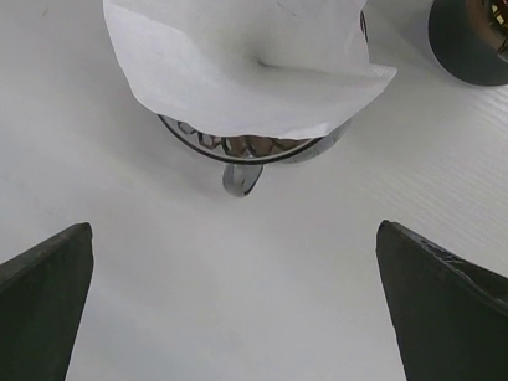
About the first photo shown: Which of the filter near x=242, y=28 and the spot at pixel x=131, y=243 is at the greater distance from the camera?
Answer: That's the spot at pixel x=131, y=243.
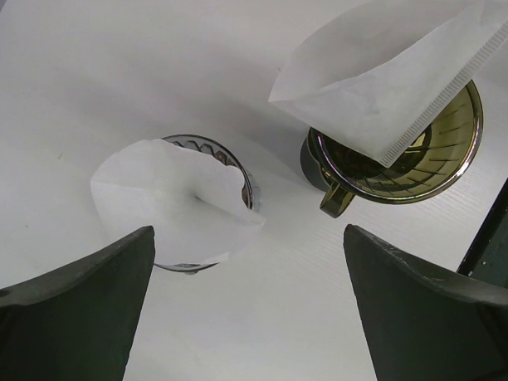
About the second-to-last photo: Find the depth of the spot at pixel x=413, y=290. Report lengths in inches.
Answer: Looks like 4.7 inches.
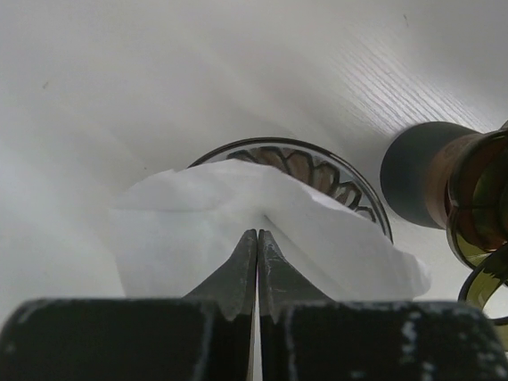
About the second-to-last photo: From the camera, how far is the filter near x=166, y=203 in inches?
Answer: 11.5 inches or so.
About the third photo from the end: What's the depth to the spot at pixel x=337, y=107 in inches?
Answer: 8.0 inches from the camera.
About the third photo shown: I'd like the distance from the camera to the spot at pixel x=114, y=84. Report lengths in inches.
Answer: Maybe 12.2 inches.
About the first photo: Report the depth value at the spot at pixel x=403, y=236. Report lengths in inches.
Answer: That's 5.1 inches.
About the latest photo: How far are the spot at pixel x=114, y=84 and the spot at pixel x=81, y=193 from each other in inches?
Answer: It comes to 4.1 inches.
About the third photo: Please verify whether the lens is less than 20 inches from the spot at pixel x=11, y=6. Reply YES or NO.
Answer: YES
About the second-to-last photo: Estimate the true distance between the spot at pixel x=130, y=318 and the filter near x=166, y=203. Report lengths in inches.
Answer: Straight line: 7.1 inches.
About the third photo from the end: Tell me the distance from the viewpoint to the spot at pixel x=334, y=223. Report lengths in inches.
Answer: It's about 15.3 inches away.
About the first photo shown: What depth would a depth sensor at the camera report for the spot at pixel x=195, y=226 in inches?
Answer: Depth: 16.1 inches.
